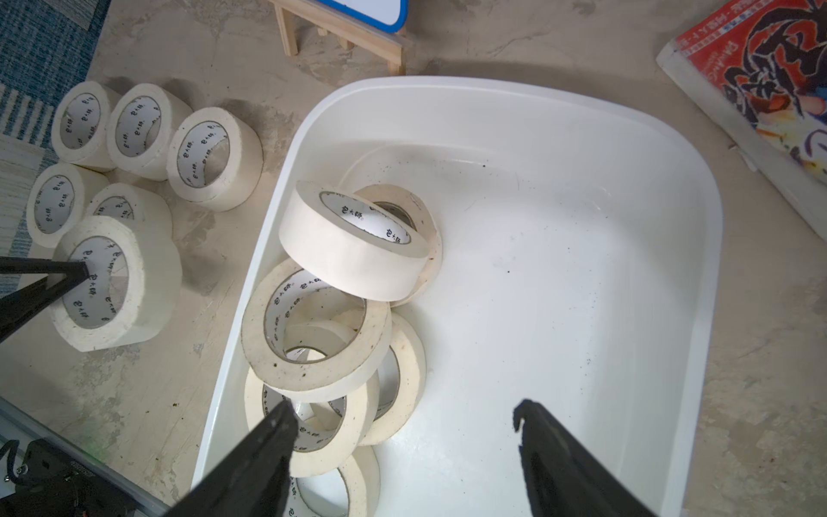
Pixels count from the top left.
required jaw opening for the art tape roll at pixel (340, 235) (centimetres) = 10.4
